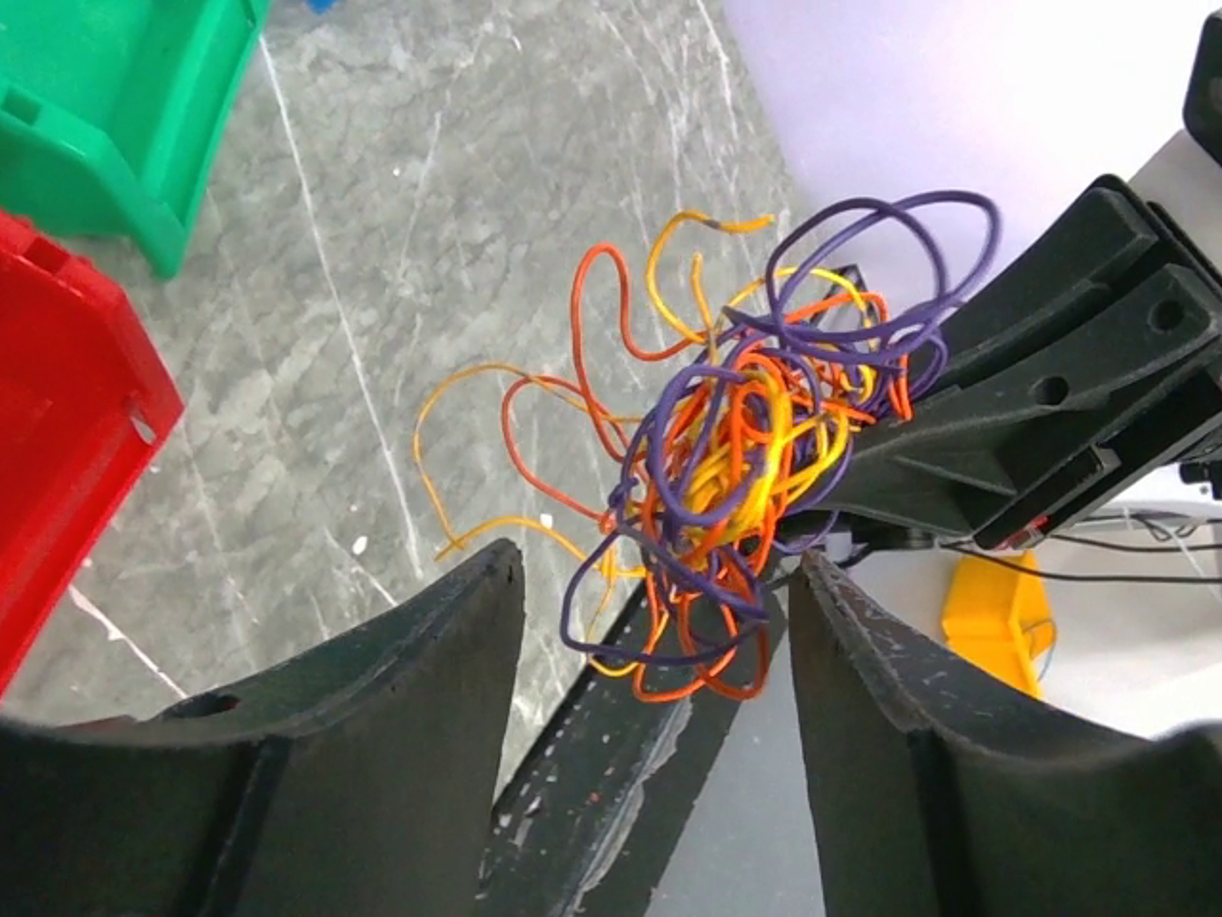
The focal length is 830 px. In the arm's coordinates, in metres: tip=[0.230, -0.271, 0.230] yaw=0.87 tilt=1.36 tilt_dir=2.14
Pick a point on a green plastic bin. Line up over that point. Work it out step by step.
Green plastic bin: pixel (77, 75)
Where the gripper would land: (150, 632)
Offset right in the picture ≈ -0.063 m
Offset up in the picture ≈ 0.178 m
Picture right, in the arm's axes = (cos(yaw), sin(yaw)) = (cos(0.87), sin(0.87)) = (0.645, 0.764)
Picture up, in the arm's axes = (-sin(yaw), cos(yaw)) = (-0.764, 0.645)
Move = offset right × picture right + offset up × picture up = -0.063 × (0.645, 0.764) + 0.178 × (-0.764, 0.645) = (-0.177, 0.067) m
New position = tip + move = (0.230, -0.271) + (-0.177, 0.067) = (0.053, -0.204) m
Distance to move = √((-0.177)² + 0.067²) = 0.189 m
Lined up before the move (within 0.02 m)? 0.189 ≥ 0.02, so no
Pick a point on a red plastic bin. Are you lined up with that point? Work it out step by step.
Red plastic bin: pixel (33, 402)
Where the gripper would land: (150, 632)
Offset right in the picture ≈ -0.049 m
Offset up in the picture ≈ 0.066 m
Picture right, in the arm's axes = (cos(yaw), sin(yaw)) = (cos(0.87), sin(0.87)) = (0.645, 0.764)
Picture up, in the arm's axes = (-sin(yaw), cos(yaw)) = (-0.764, 0.645)
Move = offset right × picture right + offset up × picture up = -0.049 × (0.645, 0.764) + 0.066 × (-0.764, 0.645) = (-0.082, 0.005) m
New position = tip + move = (0.230, -0.271) + (-0.082, 0.005) = (0.148, -0.266) m
Distance to move = √((-0.082)² + 0.005²) = 0.082 m
Lined up (within 0.02 m)? 0.082 ≥ 0.02, so no
